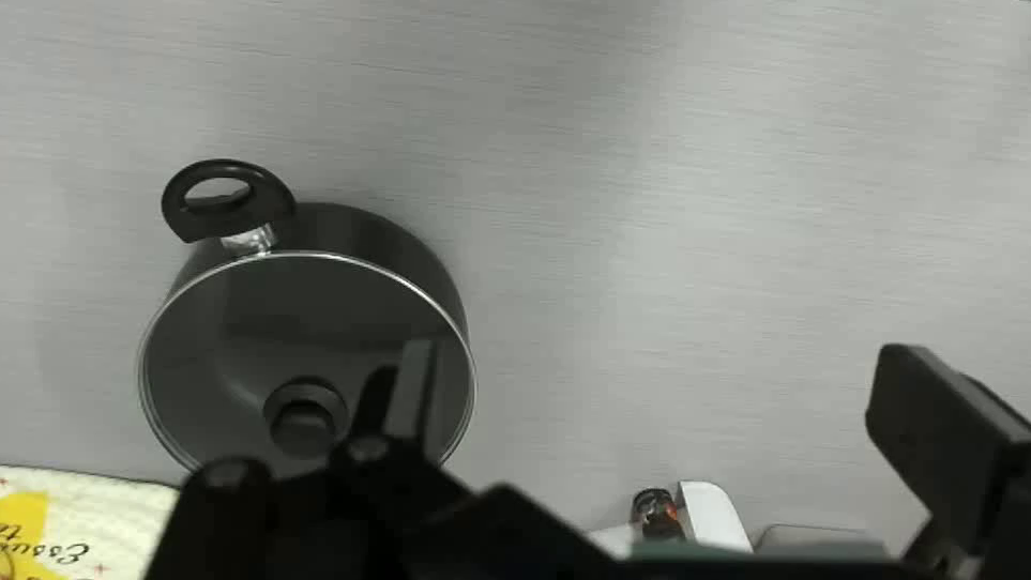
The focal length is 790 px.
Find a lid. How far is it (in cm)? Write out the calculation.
Pixel: (270, 340)
Endpoints: (140, 379), (466, 344)
Size in the image = √((466 − 140)² + (379 − 344)²) = 328 px
Physical size ≈ 23.9 cm
Distance = focal length × physical size ÷ size in the image = 790 × 23.9 ÷ 328 = 57.6 cm
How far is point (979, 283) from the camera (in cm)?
71.3
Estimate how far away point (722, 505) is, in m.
0.81
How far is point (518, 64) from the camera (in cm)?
57.8
